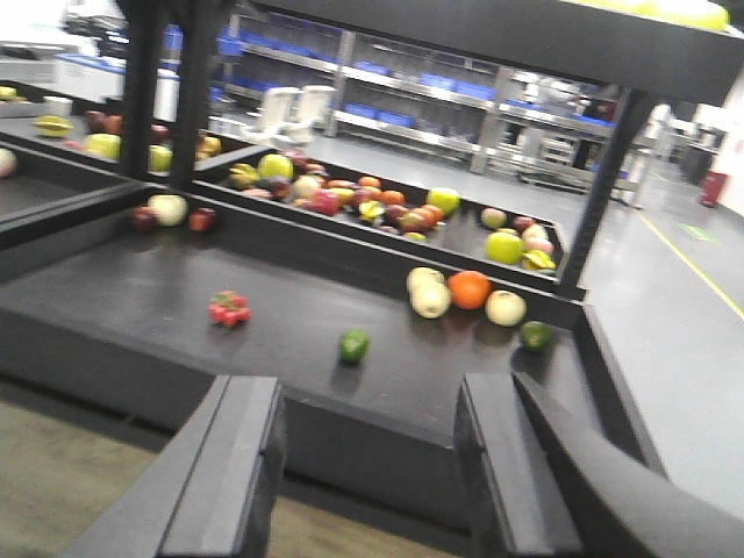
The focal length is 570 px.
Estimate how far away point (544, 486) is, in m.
0.093
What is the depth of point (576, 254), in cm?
135.1
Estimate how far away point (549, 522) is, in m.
0.087
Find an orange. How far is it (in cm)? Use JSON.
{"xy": [469, 285], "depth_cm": 129.9}
